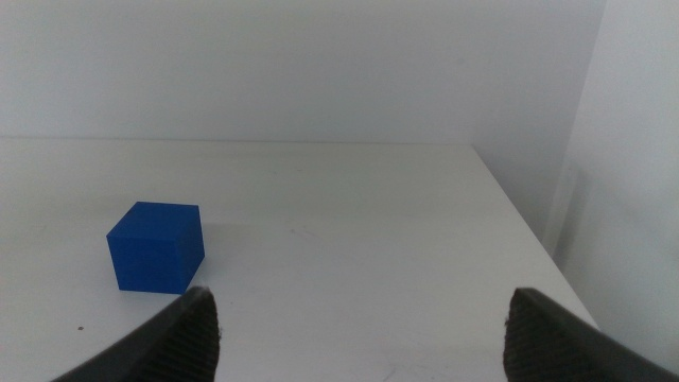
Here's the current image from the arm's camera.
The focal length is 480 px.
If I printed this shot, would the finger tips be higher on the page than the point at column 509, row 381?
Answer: yes
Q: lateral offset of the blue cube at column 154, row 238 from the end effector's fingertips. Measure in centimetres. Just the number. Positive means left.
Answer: +14.0
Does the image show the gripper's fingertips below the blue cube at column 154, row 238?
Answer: yes
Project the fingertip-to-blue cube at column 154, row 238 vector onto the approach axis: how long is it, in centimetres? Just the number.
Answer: 21.3
